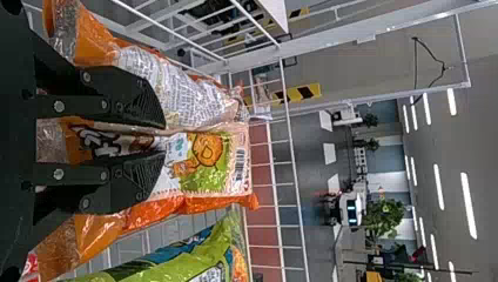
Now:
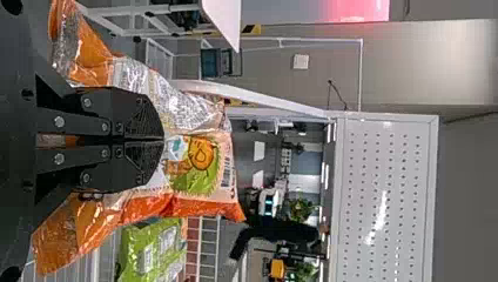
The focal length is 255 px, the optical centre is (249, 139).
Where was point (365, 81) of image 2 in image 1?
[462, 32]
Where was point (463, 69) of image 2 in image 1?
out of view
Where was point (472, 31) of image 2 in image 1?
out of view
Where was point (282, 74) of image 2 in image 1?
[344, 53]
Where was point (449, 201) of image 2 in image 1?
out of view
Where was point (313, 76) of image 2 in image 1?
[384, 46]
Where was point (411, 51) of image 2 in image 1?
out of view
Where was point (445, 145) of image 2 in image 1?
out of view
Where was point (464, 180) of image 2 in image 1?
out of view
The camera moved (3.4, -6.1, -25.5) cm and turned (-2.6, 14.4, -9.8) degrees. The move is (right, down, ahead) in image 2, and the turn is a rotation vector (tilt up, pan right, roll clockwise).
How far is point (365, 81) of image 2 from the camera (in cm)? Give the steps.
In image 1: (462, 32)
Lens distortion: small
Without the rotation = (462, 32) rotated by (2.6, -14.4, 9.8) degrees = (386, 64)
Shift in x = 386 − 365 = 21 px
Pixels from centre = 386 − 249 = 137 px
Depth = (focal length × move right − pixels from centre × move ahead) / shift = (255 × 3.4 − 137 × (-25.5)) / 21 = (867 − (-3493.5)) / 21 = 4360.5 / 21 = 207.6 cm
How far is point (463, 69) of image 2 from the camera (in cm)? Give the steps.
In image 1: out of view, so can't triangulate
Depth ≈ 191.4 cm
